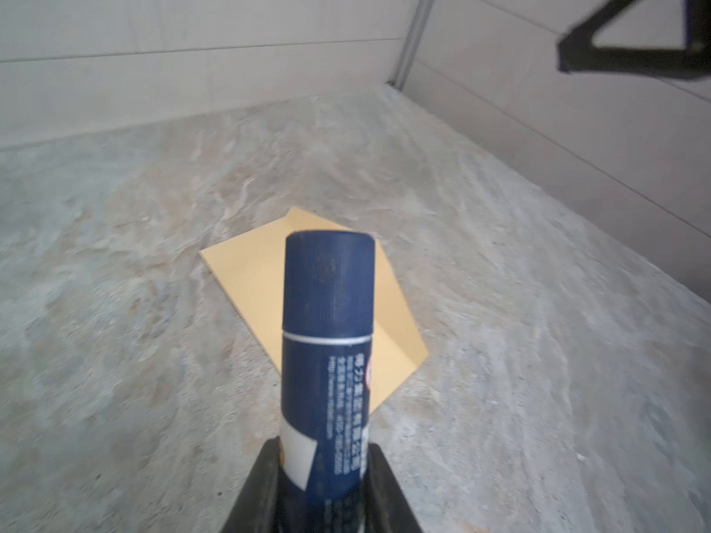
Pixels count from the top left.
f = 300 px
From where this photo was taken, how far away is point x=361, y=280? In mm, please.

69 millimeters.

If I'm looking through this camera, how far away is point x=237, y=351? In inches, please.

10 inches.

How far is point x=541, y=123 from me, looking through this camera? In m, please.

0.62 meters.

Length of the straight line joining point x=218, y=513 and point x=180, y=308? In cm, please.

16 centimeters.

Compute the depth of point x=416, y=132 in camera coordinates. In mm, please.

608 millimeters.

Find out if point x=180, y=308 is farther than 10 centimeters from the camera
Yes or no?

Yes.

